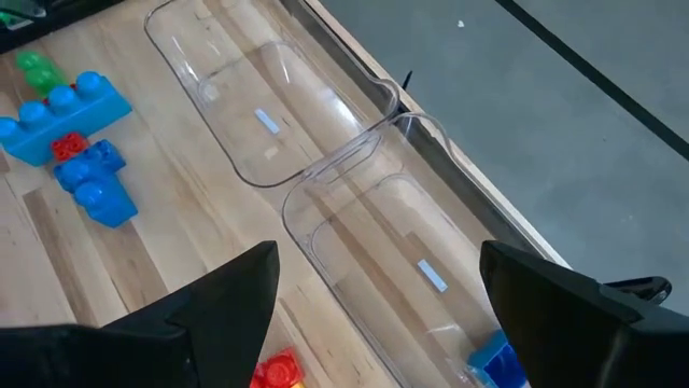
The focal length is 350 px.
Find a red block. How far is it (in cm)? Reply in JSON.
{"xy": [68, 146], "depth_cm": 39.7}
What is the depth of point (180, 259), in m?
0.378
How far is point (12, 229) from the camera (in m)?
0.384
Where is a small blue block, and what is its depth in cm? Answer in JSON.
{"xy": [82, 109], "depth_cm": 39.8}
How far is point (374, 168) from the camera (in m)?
0.422
